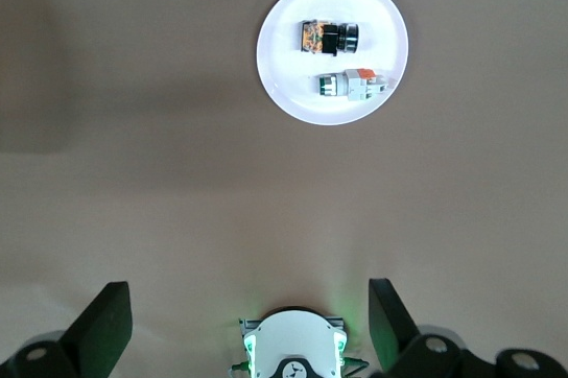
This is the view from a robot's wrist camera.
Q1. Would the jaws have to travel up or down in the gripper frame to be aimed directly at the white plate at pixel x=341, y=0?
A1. In the gripper frame, the vertical direction toward the white plate at pixel x=341, y=0 is up.

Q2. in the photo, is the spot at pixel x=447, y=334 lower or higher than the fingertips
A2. The spot at pixel x=447, y=334 is lower in the photo.

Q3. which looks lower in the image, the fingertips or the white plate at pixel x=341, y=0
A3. In the image, the fingertips appear lower than the white plate at pixel x=341, y=0.

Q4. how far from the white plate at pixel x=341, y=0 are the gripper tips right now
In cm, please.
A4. The white plate at pixel x=341, y=0 is located 39.3 cm from the end effector's fingertips.

